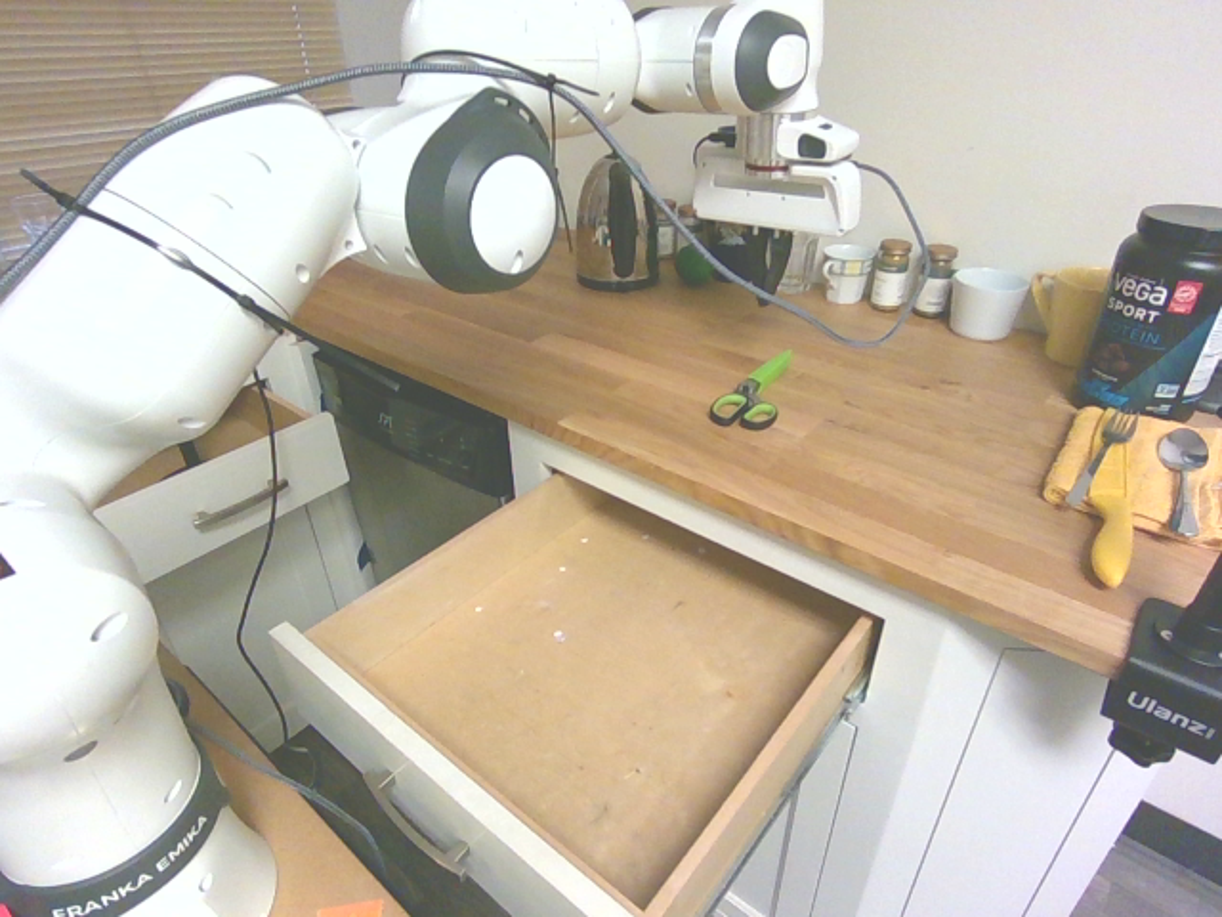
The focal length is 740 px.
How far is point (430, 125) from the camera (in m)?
0.434
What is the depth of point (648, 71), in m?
0.731
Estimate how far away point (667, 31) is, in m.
0.711
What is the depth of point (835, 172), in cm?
76.9
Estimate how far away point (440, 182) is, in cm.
41.2
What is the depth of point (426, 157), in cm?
41.7
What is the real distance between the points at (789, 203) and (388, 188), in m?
0.524
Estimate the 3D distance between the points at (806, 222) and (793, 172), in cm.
5.5
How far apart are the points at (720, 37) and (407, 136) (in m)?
0.378
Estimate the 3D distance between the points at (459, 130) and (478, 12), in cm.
9.4
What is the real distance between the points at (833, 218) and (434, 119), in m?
0.503
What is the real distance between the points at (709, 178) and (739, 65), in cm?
20.1
